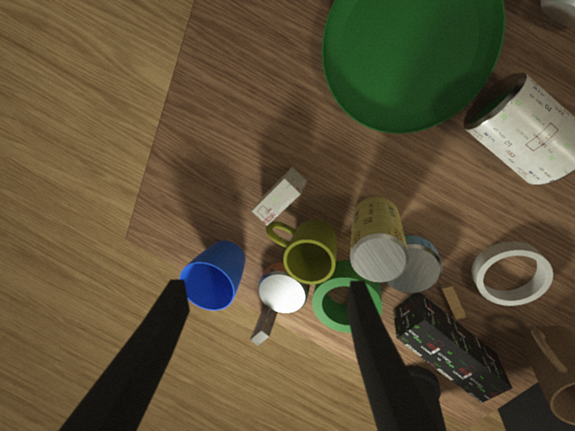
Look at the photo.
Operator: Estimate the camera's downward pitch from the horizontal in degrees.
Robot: Approx. 62 deg.
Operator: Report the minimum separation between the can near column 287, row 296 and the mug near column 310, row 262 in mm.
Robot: Approx. 26 mm.
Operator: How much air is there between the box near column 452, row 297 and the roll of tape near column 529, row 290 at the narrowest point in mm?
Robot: Approx. 30 mm.
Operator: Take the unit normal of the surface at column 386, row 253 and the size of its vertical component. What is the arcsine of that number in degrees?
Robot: Approx. 90 deg.
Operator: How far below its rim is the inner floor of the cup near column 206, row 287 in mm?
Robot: Approx. 86 mm.
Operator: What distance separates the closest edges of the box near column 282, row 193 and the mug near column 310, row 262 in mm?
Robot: Approx. 4 mm.
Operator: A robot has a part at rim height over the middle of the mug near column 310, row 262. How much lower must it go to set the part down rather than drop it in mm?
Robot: Approx. 63 mm.
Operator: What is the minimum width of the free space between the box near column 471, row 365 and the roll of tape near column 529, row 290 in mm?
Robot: Approx. 67 mm.
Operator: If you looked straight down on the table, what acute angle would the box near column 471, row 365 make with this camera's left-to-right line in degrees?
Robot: Approx. 37 deg.
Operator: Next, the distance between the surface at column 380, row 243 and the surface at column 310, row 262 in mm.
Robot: Approx. 165 mm.
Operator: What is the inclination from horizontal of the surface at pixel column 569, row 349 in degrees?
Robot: Approx. 85 deg.
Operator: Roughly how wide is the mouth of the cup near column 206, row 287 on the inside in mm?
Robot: Approx. 85 mm.
